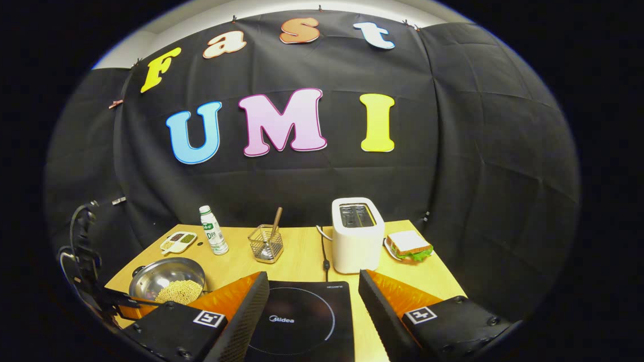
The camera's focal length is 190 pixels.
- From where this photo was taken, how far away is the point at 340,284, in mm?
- about 348mm
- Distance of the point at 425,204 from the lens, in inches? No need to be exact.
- about 35in
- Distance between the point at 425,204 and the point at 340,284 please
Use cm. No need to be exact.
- about 77cm
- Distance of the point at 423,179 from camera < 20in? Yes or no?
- no
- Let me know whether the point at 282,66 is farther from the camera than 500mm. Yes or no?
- yes
